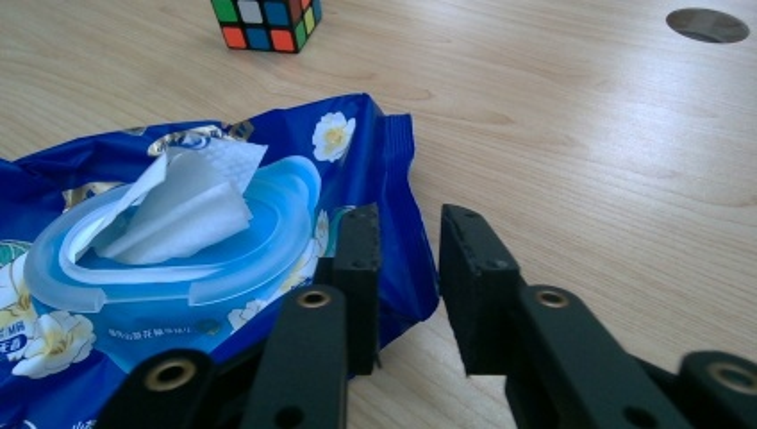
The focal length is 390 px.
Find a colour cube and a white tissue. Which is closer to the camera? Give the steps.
Colour cube: at (263, 24), depth ≈ 26.1 cm
White tissue: at (183, 210), depth ≈ 15.2 cm
Compare the depths: 15.2 < 26.1
Closer: white tissue
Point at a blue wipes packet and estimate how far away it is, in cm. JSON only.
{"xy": [100, 308], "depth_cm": 14.2}
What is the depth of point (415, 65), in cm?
25.7
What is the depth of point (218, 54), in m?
0.28
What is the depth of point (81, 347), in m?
0.13
